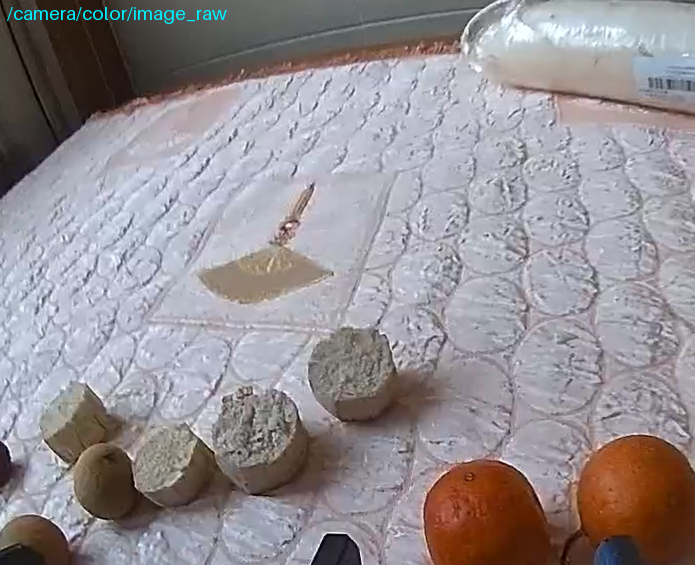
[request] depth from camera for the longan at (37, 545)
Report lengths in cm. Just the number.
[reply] 17.3
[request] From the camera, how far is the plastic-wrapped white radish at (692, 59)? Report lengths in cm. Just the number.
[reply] 29.0
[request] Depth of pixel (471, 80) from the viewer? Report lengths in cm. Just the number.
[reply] 44.0
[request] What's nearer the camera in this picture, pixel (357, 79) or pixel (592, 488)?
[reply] pixel (592, 488)
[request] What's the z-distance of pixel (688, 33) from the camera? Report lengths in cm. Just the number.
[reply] 29.0
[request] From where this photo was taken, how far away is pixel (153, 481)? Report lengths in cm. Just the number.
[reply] 18.6
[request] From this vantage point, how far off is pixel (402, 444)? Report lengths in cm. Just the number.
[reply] 18.7
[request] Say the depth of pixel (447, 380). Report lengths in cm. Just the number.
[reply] 20.4
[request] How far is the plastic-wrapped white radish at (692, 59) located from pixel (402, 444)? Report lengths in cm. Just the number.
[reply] 27.0
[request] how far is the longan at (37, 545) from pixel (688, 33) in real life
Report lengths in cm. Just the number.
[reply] 39.0
